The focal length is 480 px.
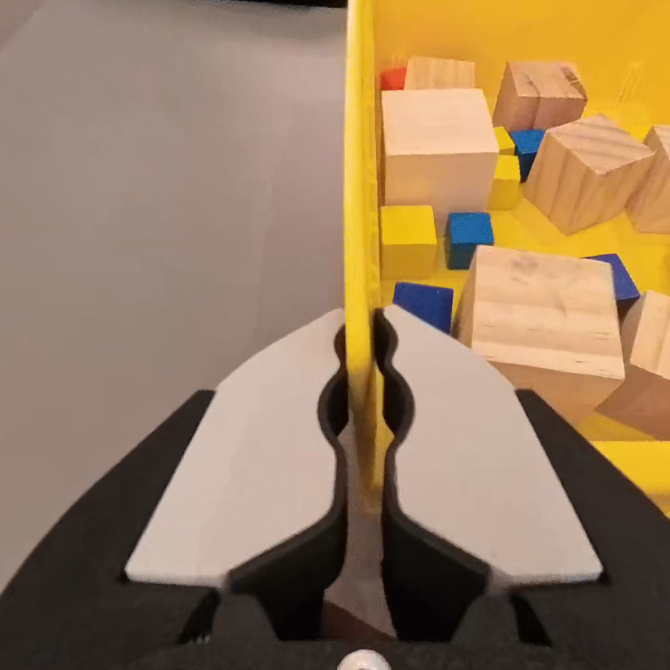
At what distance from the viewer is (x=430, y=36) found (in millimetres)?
295

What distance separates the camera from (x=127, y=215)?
27.1 centimetres

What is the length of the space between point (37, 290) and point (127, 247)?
0.149 ft

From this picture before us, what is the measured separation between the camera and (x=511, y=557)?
0.205 feet

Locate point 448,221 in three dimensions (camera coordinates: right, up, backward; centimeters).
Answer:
(5.7, 5.6, -23.6)

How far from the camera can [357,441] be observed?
131 millimetres

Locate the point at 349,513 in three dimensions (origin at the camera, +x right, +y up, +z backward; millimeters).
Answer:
(6, -68, -180)

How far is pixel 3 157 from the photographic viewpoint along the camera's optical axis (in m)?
0.302

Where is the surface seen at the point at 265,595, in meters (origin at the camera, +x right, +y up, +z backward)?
(-0.009, -0.036, -0.067)

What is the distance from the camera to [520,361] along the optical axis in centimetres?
15.4

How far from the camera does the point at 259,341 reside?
8.82 inches

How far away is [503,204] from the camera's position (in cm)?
25.6

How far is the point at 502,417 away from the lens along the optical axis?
0.282ft
